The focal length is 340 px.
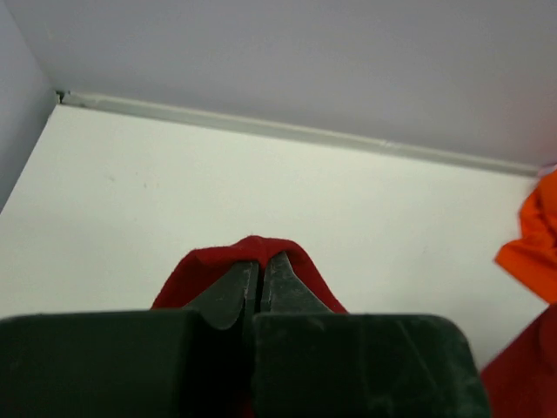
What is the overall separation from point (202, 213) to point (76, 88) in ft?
1.095

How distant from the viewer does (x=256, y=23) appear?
1.552ft

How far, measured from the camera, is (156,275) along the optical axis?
1.546ft

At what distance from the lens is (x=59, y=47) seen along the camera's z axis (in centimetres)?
52.4

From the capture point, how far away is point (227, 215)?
533 millimetres

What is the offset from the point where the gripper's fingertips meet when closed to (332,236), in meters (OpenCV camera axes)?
(0.089, 0.020, 0.397)

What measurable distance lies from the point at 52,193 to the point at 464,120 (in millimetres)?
692

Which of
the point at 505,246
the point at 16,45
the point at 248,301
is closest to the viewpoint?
the point at 248,301

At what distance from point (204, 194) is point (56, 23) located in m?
0.324

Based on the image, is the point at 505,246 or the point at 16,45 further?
the point at 505,246

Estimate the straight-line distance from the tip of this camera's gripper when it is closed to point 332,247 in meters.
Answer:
0.398

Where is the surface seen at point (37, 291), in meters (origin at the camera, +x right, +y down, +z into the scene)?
(-0.315, 0.100, 0.436)

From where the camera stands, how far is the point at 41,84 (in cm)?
56.8

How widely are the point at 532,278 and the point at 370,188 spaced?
30.7cm

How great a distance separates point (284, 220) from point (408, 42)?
1.043ft

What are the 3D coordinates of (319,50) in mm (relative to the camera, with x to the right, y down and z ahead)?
(58, -242, 504)

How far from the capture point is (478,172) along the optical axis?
667 millimetres

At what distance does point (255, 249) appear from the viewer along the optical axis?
0.127m

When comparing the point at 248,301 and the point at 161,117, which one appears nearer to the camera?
the point at 248,301

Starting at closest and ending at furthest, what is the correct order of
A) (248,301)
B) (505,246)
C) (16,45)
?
1. (248,301)
2. (16,45)
3. (505,246)

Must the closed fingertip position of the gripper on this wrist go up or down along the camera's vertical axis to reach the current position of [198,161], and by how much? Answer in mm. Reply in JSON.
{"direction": "up", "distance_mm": 104}

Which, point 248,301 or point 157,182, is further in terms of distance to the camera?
point 157,182

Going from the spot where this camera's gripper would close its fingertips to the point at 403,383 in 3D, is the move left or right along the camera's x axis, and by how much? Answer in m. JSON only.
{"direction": "right", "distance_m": 0.017}

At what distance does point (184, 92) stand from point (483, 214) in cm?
58.1

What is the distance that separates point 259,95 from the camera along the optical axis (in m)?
0.587

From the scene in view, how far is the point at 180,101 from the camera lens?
61.0 cm

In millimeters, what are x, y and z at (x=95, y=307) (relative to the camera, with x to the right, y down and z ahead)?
(-241, 122, 439)
